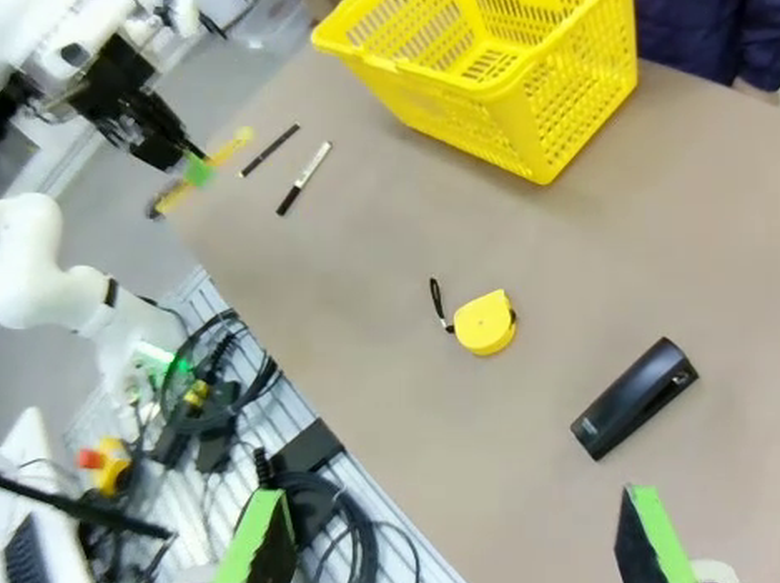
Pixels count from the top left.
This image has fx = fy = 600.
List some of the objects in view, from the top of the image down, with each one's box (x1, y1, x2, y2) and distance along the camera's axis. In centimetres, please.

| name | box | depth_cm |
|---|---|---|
| yellow tape measure | [429, 277, 517, 355] | 59.2 |
| black stapler | [570, 337, 699, 460] | 46.5 |

